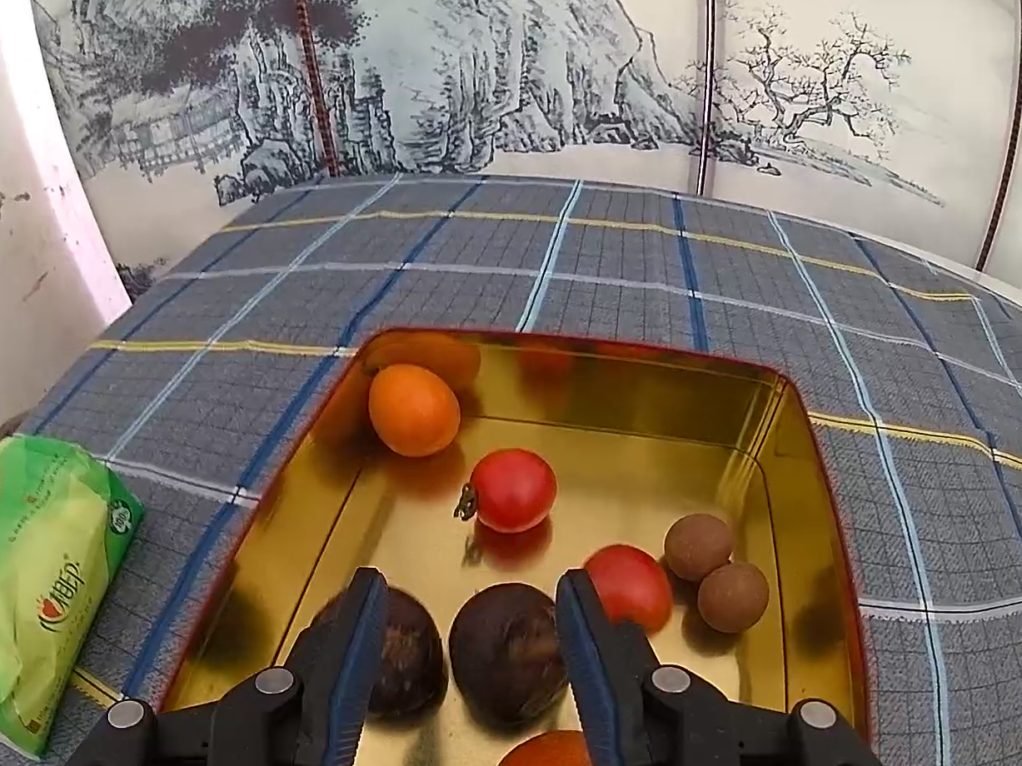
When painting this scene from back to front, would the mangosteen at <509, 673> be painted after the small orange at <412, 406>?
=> Yes.
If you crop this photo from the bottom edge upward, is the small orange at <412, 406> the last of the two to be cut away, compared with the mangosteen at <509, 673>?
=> Yes.
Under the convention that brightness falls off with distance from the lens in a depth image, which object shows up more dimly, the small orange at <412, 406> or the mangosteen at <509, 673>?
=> The small orange.
